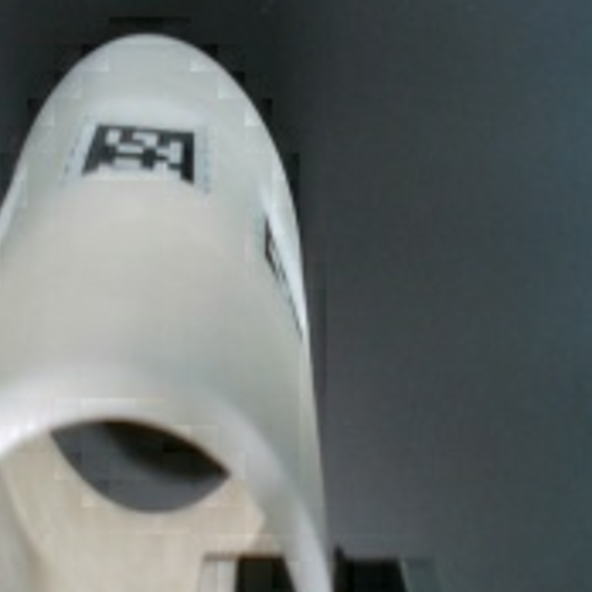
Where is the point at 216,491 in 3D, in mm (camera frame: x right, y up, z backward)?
(-24, -32, -157)

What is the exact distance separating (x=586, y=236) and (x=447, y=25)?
59 mm

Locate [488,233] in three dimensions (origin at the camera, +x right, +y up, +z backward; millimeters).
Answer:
(60, 11, -171)

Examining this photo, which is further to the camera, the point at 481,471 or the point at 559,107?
the point at 481,471

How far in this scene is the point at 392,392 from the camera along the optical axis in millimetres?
179

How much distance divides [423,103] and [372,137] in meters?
0.02

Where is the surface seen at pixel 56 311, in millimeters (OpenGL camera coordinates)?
(-33, -1, -74)

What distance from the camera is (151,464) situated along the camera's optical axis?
16.8 cm

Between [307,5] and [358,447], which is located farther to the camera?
[358,447]

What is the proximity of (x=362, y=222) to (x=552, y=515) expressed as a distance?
91 millimetres

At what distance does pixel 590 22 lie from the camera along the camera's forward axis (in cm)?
16.1

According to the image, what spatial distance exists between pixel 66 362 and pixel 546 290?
0.15 m

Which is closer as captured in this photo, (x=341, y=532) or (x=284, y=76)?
(x=284, y=76)

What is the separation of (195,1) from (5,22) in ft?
0.18

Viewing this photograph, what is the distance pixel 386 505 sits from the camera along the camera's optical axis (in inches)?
7.34

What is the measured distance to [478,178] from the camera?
0.17 m

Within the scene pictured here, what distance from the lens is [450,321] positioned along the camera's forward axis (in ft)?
0.58

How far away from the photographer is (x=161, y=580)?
0.14 metres

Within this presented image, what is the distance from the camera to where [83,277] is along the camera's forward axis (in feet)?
0.25

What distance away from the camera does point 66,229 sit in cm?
8.4
